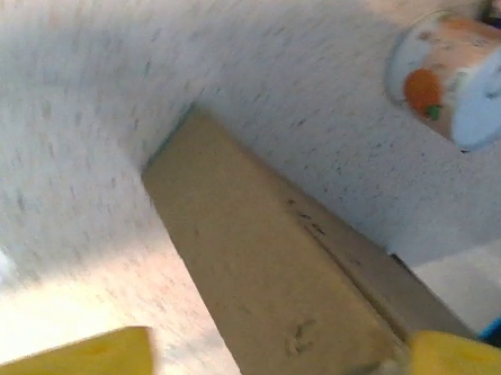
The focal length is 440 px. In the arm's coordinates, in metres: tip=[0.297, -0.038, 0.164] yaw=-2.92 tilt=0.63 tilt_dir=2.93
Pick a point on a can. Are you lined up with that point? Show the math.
Can: pixel (464, 74)
Going straight down, the gripper lands at: (85, 72)
Gap right in the image ≈ 0.191 m
Gap up in the image ≈ -0.031 m
Image right, in the arm's axes = (cos(yaw), sin(yaw)) = (cos(-2.92), sin(-2.92)) = (-0.976, -0.220)
Image up, in the arm's axes = (-sin(yaw), cos(yaw)) = (0.220, -0.976)
Move = gap right * image right + gap up * image up = 0.191 * (-0.976, -0.220) + (-0.031) * (0.220, -0.976) = (-0.193, -0.012) m
Target = tip + move = (0.297, -0.038) + (-0.193, -0.012) = (0.104, -0.050) m
Distance to move = sqrt((-0.193)^2 + (-0.012)^2) = 0.193 m
Lined up (within 0.02 m)? 0.193 >= 0.02, so no
